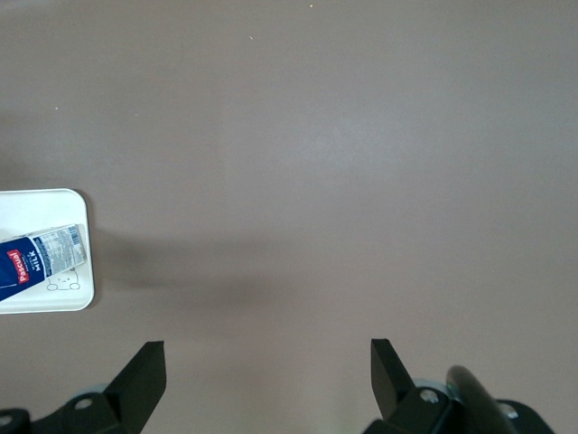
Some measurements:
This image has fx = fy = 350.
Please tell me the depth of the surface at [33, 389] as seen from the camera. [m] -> About 0.652 meters.
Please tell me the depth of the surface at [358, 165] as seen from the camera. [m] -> About 0.614 meters.
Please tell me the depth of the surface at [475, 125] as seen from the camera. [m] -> About 0.608 meters.
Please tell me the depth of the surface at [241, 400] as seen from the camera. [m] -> About 0.657 meters.
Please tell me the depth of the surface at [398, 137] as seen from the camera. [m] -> About 0.610 meters.
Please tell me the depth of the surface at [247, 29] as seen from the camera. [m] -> About 0.590 meters.
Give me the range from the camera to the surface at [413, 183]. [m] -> About 0.618 meters.
